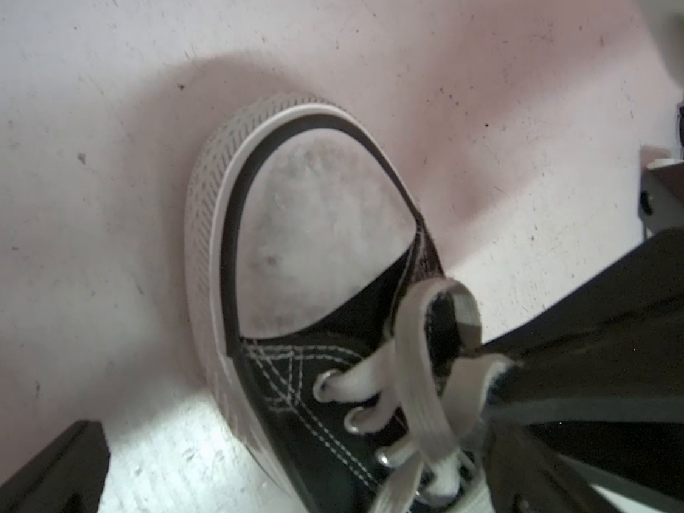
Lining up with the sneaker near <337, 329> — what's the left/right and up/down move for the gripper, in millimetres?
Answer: right 12, then up 13
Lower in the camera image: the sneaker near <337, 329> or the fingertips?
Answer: The fingertips.
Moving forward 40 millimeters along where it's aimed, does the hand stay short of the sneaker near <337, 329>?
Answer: No.
